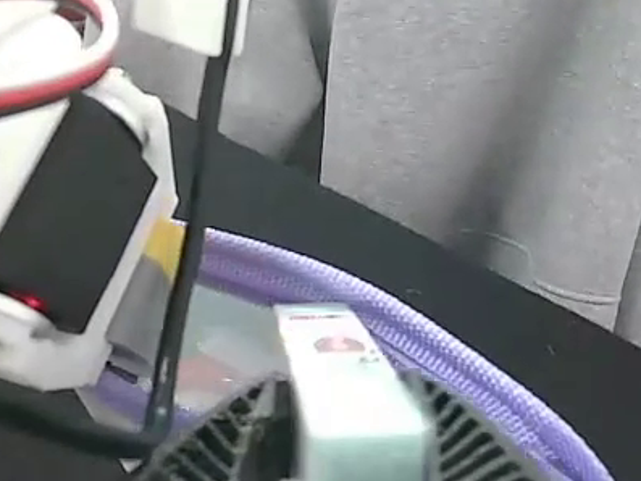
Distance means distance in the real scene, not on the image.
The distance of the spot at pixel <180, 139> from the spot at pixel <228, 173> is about 0.052 m.
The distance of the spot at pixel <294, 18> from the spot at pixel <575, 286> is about 0.298 m.
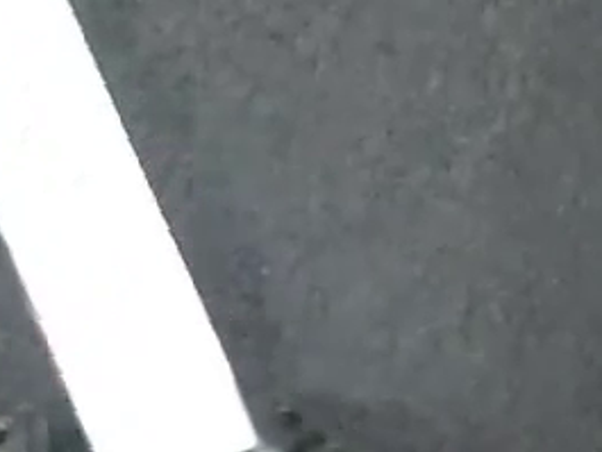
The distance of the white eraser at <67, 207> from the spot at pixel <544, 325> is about 0.069 m.
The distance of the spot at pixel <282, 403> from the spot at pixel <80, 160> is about 0.043 m.
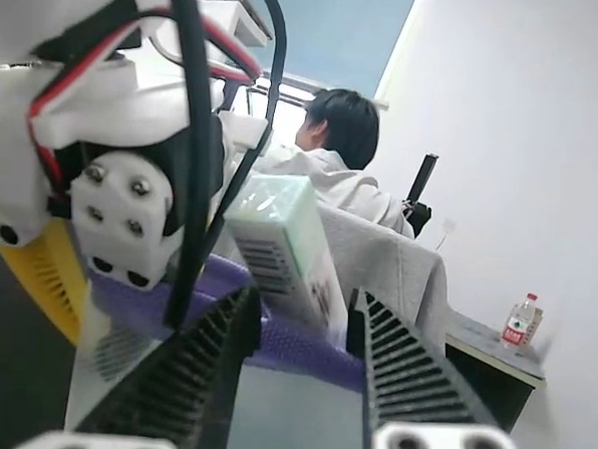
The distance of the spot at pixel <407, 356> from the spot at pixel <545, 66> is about 1.893 m.
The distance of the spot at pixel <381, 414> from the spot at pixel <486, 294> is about 1.700 m.
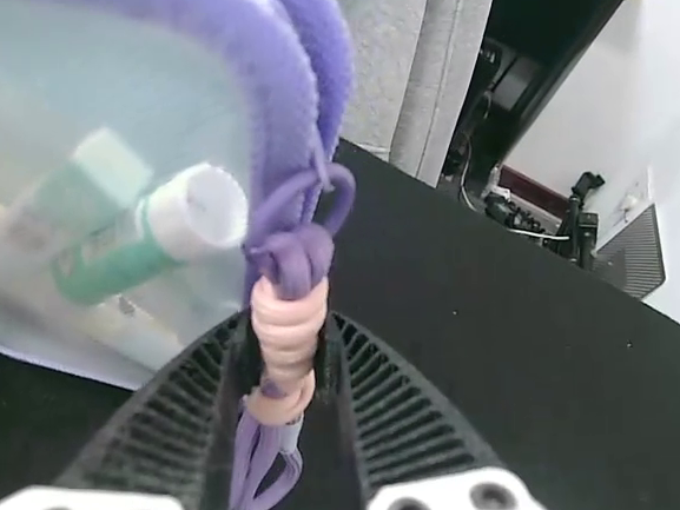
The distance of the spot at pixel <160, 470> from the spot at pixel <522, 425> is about 0.258 m.
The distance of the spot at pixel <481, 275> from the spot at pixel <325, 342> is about 0.262 m.
